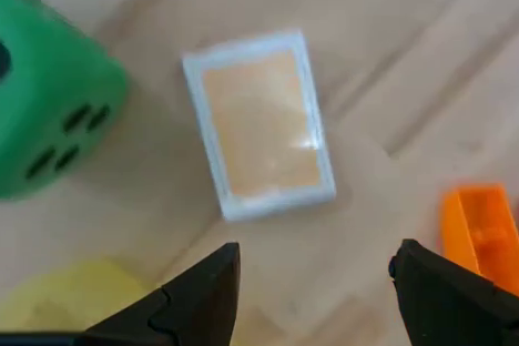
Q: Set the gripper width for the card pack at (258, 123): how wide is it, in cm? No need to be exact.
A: That'd be about 7 cm.
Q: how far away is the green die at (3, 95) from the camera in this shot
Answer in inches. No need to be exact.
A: 5 in from the camera.
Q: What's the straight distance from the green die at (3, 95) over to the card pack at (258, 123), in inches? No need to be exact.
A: 4 in or so.
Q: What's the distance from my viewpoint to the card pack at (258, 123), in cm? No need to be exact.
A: Somewhere near 19 cm.
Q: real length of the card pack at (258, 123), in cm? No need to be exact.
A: Estimated 9 cm.
